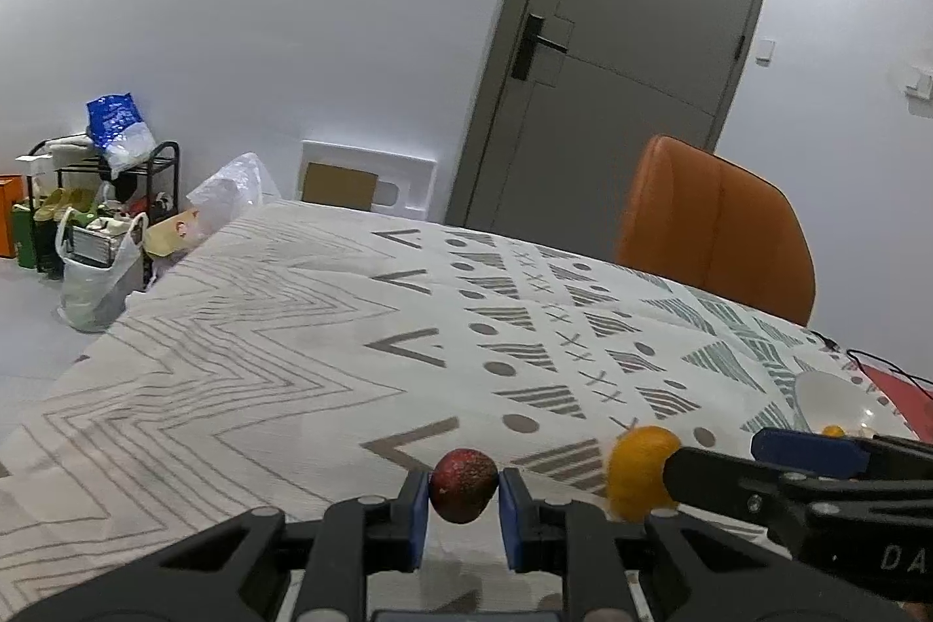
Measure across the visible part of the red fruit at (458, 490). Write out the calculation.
Real span: about 2.3 cm
Edges: (444, 519), (478, 451)
Apparent span = sqrt((478 - 444)^2 + (519 - 451)^2) = 76 px
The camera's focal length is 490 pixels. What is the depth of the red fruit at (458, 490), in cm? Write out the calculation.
Depth = focal length * real span / apparent span = 490 * 2.3 / 76 = 14.8 cm
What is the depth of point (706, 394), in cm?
30.9
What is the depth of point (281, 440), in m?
0.189
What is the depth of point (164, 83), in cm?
123.6
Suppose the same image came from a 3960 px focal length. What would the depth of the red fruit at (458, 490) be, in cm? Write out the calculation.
Depth = focal length * real span / apparent span = 3960 * 2.3 / 76 = 119.8 cm
